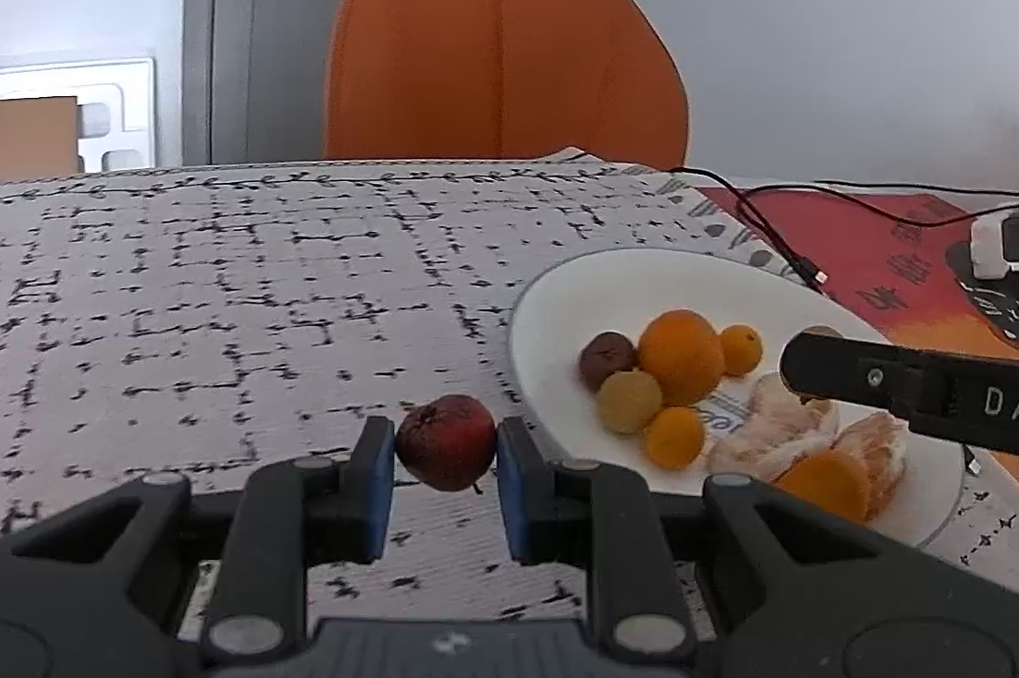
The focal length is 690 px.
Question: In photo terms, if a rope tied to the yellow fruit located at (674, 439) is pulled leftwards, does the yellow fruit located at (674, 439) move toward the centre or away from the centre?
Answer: toward the centre

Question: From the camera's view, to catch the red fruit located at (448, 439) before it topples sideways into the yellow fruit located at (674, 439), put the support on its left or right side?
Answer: right

